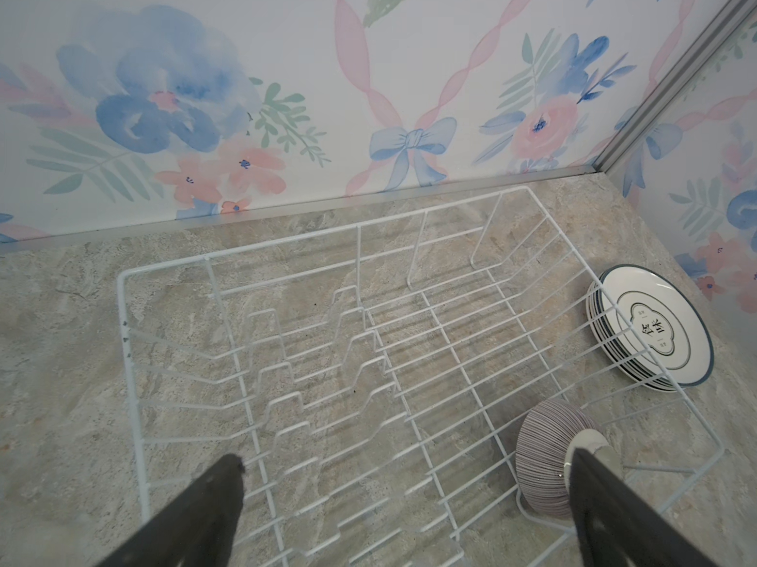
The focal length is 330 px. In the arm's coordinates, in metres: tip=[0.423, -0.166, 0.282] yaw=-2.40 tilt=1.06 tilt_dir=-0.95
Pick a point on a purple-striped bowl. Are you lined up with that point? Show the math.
Purple-striped bowl: at (546, 468)
Spot straight below the gripper: (337, 502)
Gap right in the image: about 0.193 m
Gap up in the image: about 0.023 m
Image right, in the arm's axes = (cos(yaw), sin(yaw)) = (cos(-2.40), sin(-2.40)) = (-0.737, -0.675)
Image up, in the arm's axes = (-sin(yaw), cos(yaw)) = (0.675, -0.737)
Move = gap right * image right + gap up * image up = 0.193 * (-0.737, -0.675) + 0.023 * (0.675, -0.737) = (-0.127, -0.147) m
Goal = tip + move = (0.423, -0.166) + (-0.127, -0.147) = (0.296, -0.313) m
Length of the move = sqrt((-0.127)^2 + (-0.147)^2) = 0.194 m
Lined up (within 0.02 m)? 0.194 >= 0.02, so no
